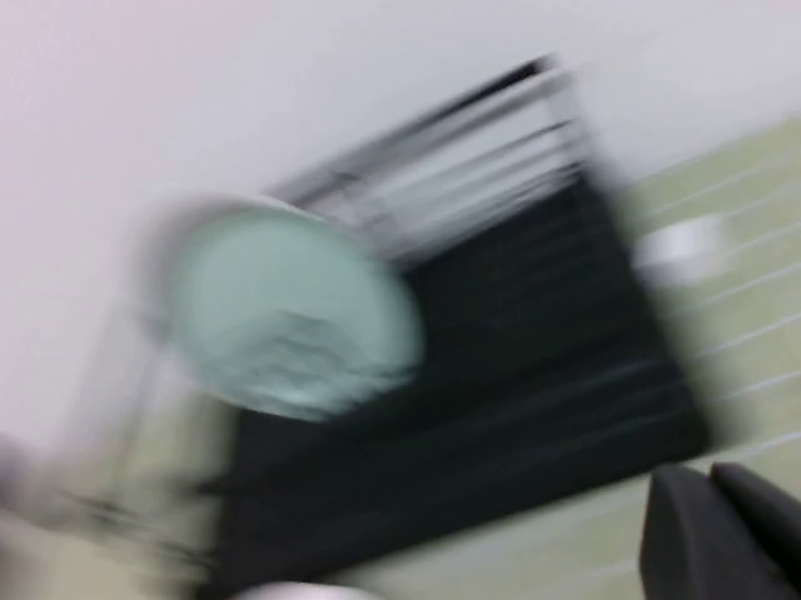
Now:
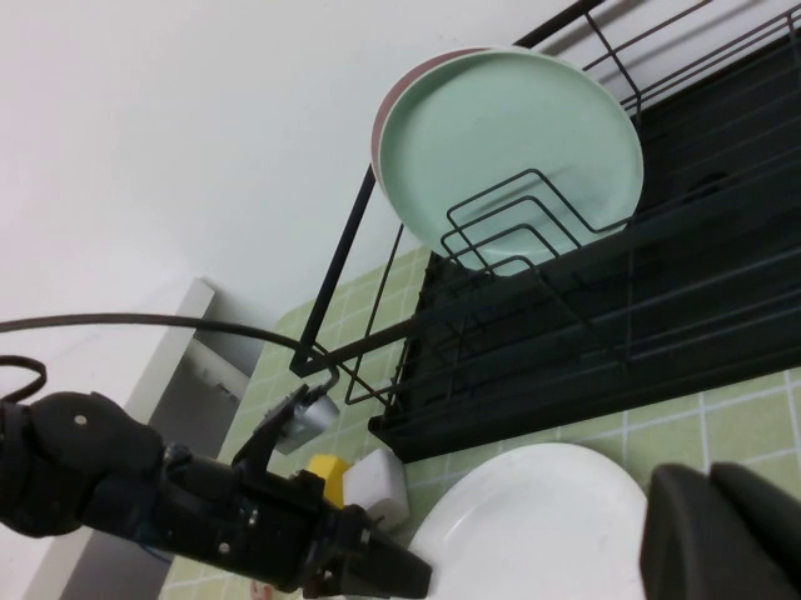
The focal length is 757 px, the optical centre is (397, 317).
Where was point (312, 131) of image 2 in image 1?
[92, 264]
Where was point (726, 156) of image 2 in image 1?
[481, 310]
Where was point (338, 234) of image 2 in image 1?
[119, 368]
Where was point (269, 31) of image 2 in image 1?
[49, 166]
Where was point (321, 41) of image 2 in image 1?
[104, 179]
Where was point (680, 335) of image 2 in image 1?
[441, 478]
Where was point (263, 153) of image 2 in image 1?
[37, 283]
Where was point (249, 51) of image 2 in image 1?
[26, 183]
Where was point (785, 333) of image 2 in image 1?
[527, 476]
